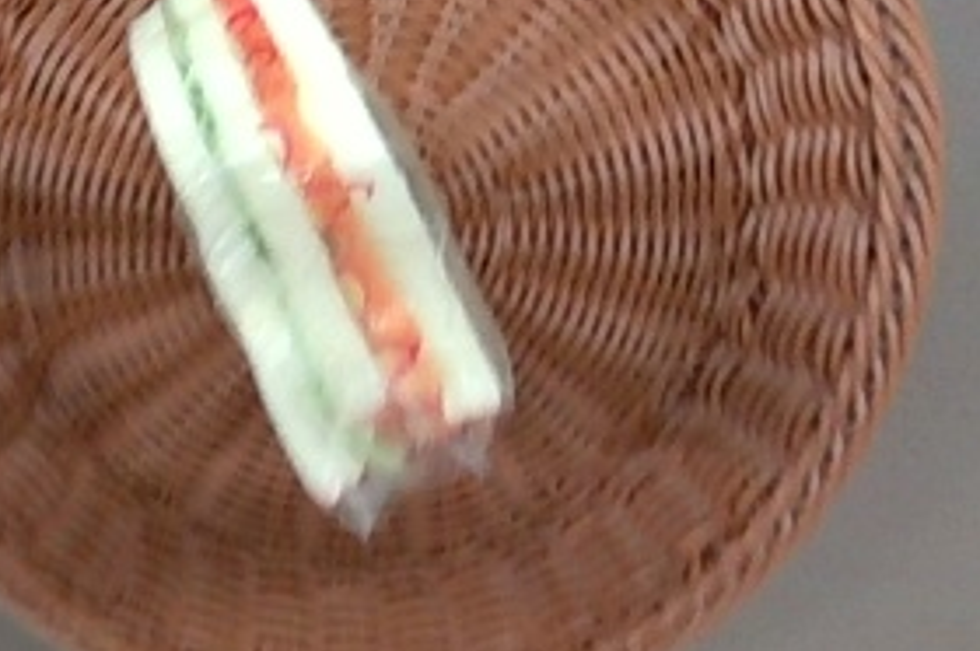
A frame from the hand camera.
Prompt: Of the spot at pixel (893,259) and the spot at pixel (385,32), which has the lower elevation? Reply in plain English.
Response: Of the spot at pixel (893,259) and the spot at pixel (385,32), the spot at pixel (385,32) is lower.

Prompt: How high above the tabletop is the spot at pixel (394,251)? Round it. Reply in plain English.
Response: Measured up from the tabletop, the spot at pixel (394,251) is at 10 centimetres.

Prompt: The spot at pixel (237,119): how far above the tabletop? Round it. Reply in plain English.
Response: The spot at pixel (237,119) is 7 centimetres above the tabletop.

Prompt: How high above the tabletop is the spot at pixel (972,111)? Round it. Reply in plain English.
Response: The spot at pixel (972,111) is 0 centimetres above the tabletop.

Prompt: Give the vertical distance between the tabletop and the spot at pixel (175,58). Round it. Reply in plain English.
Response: Measured up from the tabletop, the spot at pixel (175,58) is at 5 centimetres.

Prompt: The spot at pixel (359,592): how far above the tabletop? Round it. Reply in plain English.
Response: The spot at pixel (359,592) is 2 centimetres above the tabletop.

